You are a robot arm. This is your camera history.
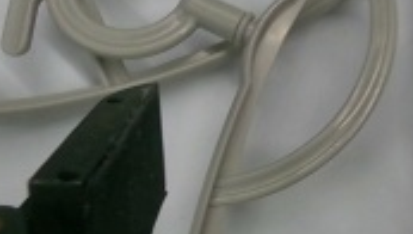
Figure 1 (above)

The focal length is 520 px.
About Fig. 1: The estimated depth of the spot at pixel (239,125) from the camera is 20.5 cm.
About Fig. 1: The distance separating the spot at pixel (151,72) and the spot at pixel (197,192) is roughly 5.1 cm.
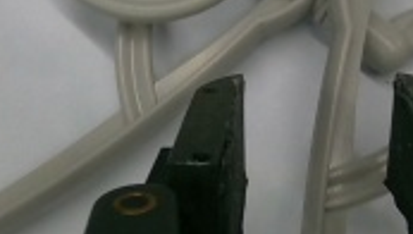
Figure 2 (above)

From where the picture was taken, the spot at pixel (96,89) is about 15.2 cm away.
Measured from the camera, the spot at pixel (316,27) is 14.8 cm away.
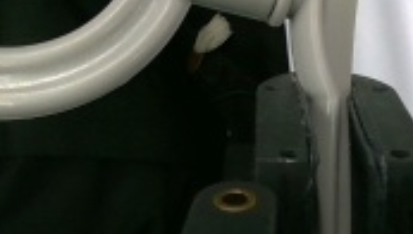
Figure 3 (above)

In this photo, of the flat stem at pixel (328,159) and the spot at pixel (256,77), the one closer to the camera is the flat stem at pixel (328,159).
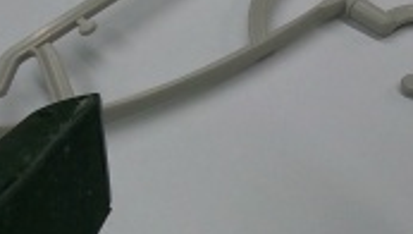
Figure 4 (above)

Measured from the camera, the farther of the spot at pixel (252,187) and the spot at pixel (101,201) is the spot at pixel (252,187).
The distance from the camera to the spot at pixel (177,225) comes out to 22.4 cm.
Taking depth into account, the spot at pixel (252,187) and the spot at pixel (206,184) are 2.0 cm apart.
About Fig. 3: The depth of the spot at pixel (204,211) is 7.0 cm.
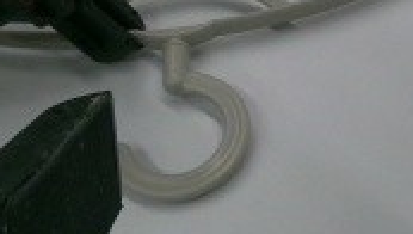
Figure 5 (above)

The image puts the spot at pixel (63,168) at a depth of 8.3 cm.
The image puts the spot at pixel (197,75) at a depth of 25.8 cm.
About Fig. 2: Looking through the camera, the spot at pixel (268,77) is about 14.7 cm away.
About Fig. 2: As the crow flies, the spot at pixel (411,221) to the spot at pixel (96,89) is 9.7 cm.
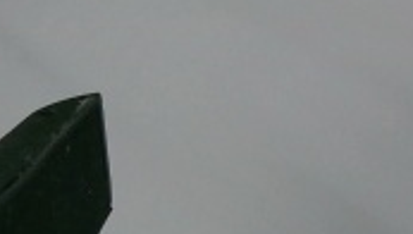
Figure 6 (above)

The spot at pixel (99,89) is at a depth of 28.0 cm.
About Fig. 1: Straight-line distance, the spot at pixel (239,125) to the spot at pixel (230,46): 3.2 cm.
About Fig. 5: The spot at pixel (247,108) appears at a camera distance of 24.5 cm.
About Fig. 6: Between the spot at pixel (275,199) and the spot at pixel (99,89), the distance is 11.5 cm.
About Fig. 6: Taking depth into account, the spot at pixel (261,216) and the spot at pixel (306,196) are 2.1 cm apart.
